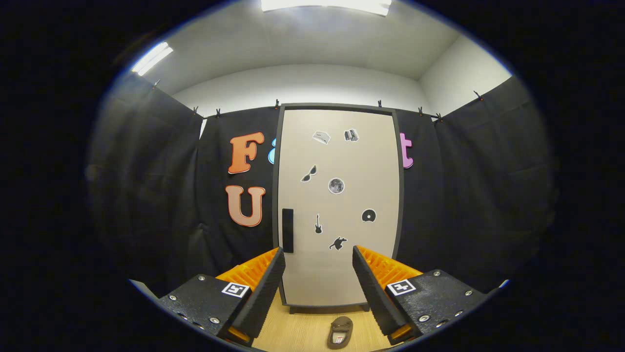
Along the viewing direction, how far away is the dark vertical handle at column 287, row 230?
Around 39.0 cm
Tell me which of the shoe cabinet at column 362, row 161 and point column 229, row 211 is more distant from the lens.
Point column 229, row 211
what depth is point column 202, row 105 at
Around 132.3 cm
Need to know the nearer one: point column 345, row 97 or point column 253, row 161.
Point column 253, row 161
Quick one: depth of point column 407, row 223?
Around 92.1 cm
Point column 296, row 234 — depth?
Around 40.4 cm
